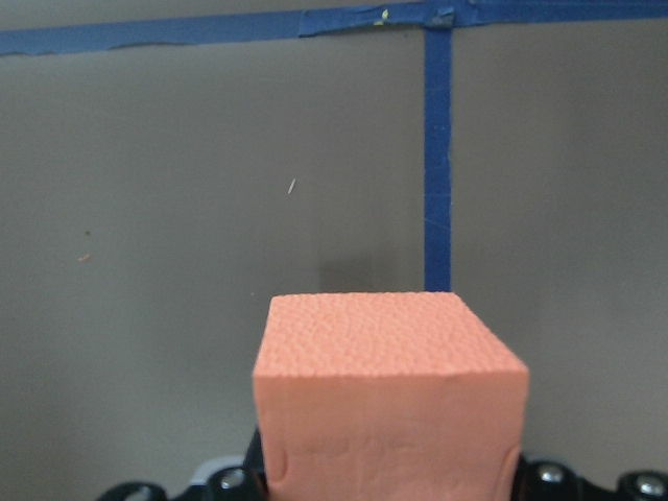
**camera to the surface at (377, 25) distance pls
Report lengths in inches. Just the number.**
6.9

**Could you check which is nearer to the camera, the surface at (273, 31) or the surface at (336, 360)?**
surface at (336, 360)

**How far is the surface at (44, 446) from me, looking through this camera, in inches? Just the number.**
8.1

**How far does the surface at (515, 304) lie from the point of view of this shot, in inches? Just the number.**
7.3

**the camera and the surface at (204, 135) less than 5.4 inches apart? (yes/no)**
No

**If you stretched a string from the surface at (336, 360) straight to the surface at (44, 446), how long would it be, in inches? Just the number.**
6.6

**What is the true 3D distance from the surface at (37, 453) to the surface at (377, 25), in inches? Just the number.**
8.8

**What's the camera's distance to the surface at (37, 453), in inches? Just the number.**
8.1

